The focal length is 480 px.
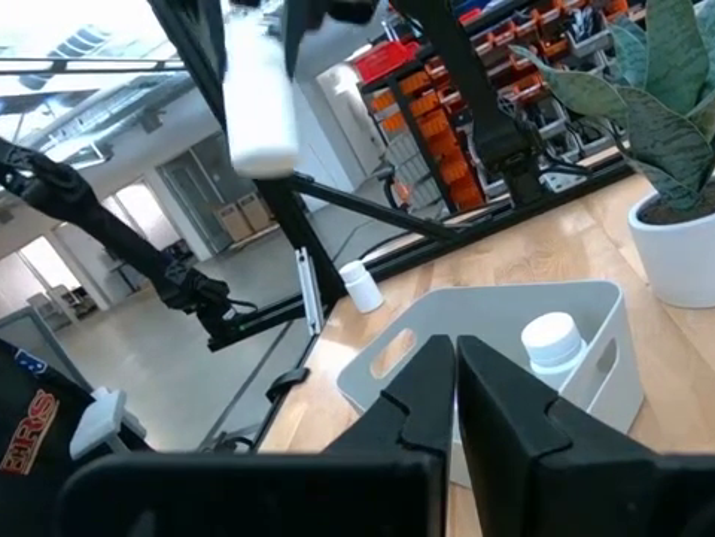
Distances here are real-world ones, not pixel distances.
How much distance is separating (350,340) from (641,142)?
448 millimetres

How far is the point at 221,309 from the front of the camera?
3.185 feet

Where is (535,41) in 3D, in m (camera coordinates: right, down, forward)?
(0.924, -1.178, 2.395)

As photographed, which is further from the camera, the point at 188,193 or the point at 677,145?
the point at 188,193

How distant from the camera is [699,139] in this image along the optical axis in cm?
31.9

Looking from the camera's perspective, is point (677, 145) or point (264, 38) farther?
point (677, 145)

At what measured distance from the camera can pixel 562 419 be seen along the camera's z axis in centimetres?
6.3

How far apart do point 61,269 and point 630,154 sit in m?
5.528

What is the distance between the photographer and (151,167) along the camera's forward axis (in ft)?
16.666

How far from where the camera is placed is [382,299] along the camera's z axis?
75.3 cm

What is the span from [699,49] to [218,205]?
16.998 ft

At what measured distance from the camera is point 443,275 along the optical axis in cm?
72.1

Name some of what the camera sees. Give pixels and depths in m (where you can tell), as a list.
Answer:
- white pot [706, 240]: 0.330 m
- bottle [262, 93]: 0.270 m
- basket [498, 346]

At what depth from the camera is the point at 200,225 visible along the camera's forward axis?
5.133 meters

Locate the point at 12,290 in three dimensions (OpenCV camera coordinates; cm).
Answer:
(-324.6, 20.7, 481.9)

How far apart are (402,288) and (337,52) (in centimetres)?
426.5

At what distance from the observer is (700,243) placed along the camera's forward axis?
1.090 feet

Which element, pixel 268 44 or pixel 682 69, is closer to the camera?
pixel 268 44
